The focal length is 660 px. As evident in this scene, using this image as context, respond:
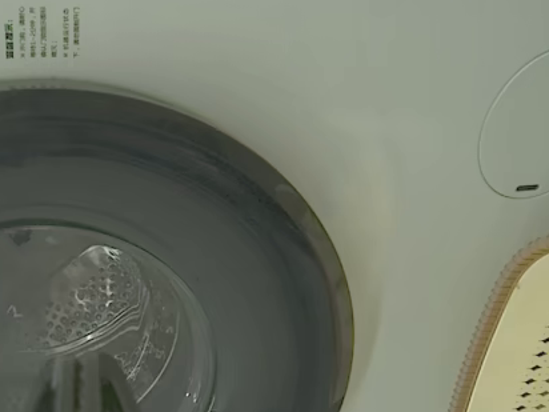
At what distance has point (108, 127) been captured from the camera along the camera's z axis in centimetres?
38.3

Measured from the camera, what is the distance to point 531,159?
0.56 metres

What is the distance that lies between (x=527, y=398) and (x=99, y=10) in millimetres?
429

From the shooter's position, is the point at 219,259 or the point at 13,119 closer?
the point at 13,119

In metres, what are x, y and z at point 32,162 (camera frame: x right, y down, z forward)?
(-0.142, -0.028, 0.379)

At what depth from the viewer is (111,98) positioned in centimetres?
38.5

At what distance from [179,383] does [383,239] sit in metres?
0.20

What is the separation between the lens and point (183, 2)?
0.41 metres

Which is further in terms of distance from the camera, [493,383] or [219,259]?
[493,383]

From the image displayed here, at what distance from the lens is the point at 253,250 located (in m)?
0.46

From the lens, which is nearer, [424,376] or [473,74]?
[473,74]

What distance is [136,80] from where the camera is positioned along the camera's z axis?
420 mm

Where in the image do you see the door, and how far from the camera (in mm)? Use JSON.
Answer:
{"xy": [35, 331], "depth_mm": 499}

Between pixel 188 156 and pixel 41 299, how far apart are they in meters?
0.18

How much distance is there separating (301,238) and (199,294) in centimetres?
8.6

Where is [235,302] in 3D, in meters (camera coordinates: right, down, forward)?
(-0.028, 0.070, 0.484)

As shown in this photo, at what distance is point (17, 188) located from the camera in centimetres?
38.8

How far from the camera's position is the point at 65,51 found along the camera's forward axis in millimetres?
396
